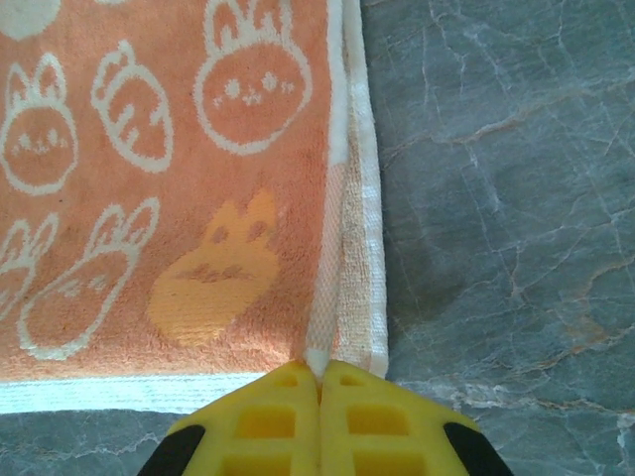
Operator: From where the camera stands, is point (166, 197) or point (577, 219) closer?
Robot: point (577, 219)
Operator: From where the camera stands, is point (121, 155) or point (565, 128) closer?
Robot: point (565, 128)
Operator: How far from the camera would you say point (585, 238) is (cm)?
Robot: 11.7
Operator: Say how far point (483, 64) is from point (121, 155). Report lengths in cm.
Robot: 14.7
Operator: How far into the scene is point (483, 64), counting from the camera (cm)?
Robot: 12.5
Operator: I'd like the distance from the camera to point (399, 223). Report lengths in cm.
Robot: 13.7
Operator: Give me the direct distance from point (585, 238) to point (565, 128). Report lengths in cm.
Robot: 3.4
Operator: In the actual world, point (399, 223) is how far from point (577, 219) (cm)?
Robot: 5.5
